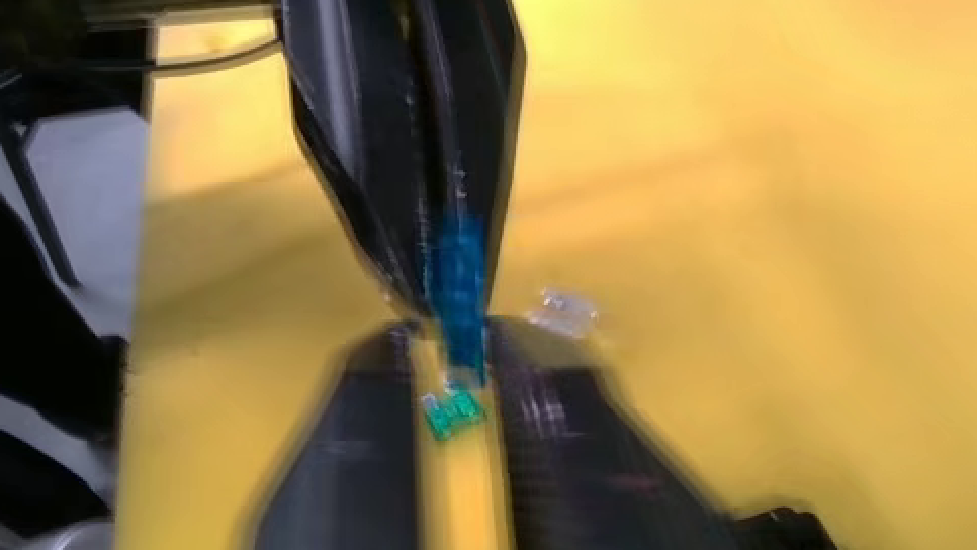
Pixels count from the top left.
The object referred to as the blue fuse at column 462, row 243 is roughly 20mm long.
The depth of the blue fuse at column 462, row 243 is 95mm.
